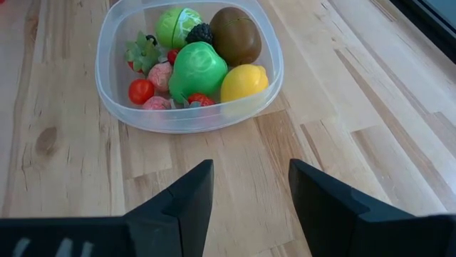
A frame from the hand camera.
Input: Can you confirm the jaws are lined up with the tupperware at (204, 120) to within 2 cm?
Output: no
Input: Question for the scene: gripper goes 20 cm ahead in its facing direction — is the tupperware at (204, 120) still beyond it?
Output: no
